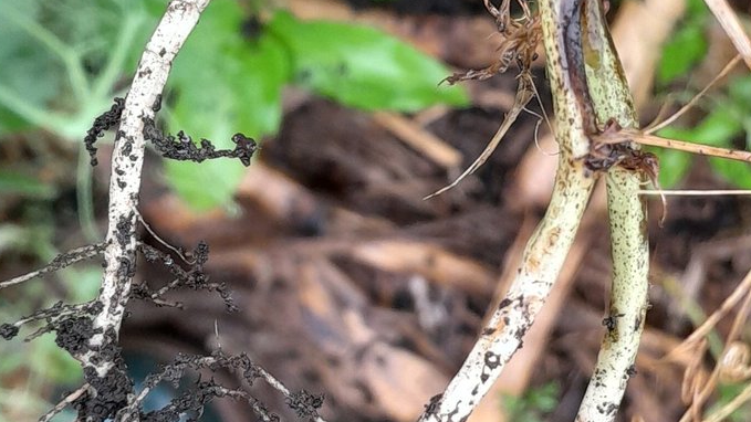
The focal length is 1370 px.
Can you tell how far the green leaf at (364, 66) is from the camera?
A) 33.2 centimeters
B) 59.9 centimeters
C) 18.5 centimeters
A) 33.2 centimeters
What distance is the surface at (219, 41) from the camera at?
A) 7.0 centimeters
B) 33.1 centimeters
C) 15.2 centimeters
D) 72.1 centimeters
B) 33.1 centimeters
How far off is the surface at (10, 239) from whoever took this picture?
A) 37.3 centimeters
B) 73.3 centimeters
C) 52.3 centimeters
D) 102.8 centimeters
A) 37.3 centimeters
